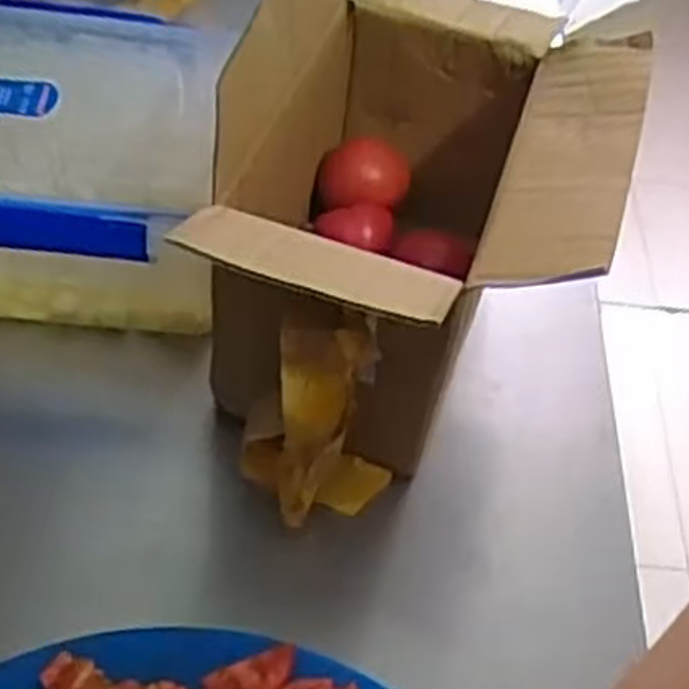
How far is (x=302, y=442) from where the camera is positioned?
0.637 m

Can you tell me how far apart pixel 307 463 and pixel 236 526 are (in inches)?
2.73

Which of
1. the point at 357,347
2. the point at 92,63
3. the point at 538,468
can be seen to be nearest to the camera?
the point at 357,347

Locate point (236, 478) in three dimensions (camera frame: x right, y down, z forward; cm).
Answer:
(-7.2, 8.9, 68.7)

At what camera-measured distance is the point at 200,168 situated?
28.51 inches

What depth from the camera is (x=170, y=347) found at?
30.88 inches

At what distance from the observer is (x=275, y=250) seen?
1.790ft

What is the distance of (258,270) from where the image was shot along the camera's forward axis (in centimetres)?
53.0

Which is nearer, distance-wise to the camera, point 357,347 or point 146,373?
point 357,347

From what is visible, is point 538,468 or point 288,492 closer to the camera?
point 288,492

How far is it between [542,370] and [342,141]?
9.55 inches

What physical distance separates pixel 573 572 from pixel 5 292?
44.4 centimetres

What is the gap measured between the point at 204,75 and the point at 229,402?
0.865 feet

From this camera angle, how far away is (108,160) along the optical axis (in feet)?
2.393

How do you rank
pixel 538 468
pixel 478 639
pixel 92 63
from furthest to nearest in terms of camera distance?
pixel 92 63, pixel 538 468, pixel 478 639

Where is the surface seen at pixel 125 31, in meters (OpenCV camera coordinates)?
(-0.173, -0.245, 0.837)

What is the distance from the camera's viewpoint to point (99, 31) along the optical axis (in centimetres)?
83.5

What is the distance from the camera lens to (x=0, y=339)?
791 millimetres

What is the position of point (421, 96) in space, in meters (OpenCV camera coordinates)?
(0.058, -0.186, 0.806)

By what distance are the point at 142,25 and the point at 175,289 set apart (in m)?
0.240

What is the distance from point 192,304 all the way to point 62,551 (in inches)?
8.00

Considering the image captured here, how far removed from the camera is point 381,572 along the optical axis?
66.5cm

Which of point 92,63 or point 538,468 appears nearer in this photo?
point 538,468
